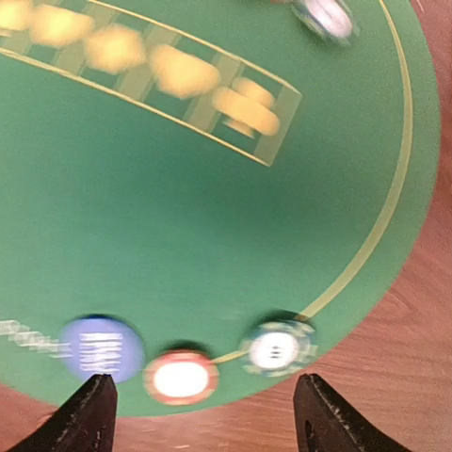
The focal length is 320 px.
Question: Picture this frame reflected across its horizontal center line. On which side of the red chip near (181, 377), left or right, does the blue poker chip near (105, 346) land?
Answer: left

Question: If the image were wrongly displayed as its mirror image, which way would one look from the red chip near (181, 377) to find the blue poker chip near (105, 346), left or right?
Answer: right

